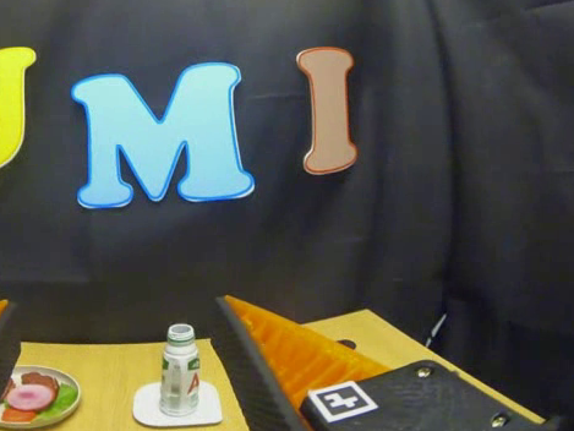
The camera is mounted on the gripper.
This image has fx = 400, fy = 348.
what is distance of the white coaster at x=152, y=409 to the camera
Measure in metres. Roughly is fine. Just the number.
0.57

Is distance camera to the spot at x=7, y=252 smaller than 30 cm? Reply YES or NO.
NO

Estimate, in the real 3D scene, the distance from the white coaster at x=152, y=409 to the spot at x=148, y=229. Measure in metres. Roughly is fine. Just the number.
0.40

